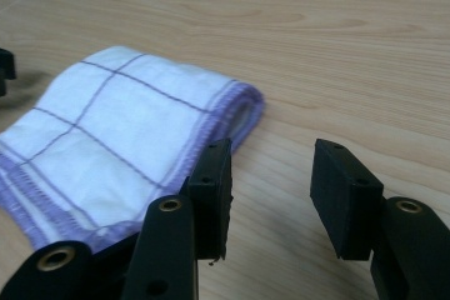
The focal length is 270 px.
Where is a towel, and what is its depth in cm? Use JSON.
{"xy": [98, 153], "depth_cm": 14.9}
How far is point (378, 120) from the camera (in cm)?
15.0
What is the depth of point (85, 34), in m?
0.293
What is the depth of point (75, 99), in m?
0.180
